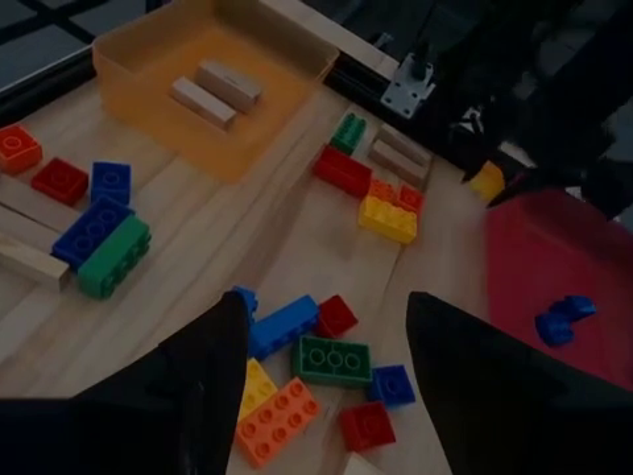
A speaker who always confuses left and right asks for 'the right one' of the yellow block at (383, 217) and the small blue plastic brick at (107, 213) in this picture. Which do they actually want, the yellow block at (383, 217) or the small blue plastic brick at (107, 213)?
the small blue plastic brick
A guess about which side of the small blue plastic brick at (107, 213) the yellow block at (383, 217) is on turned out incorrect. Which side was guessed, right or left?
left
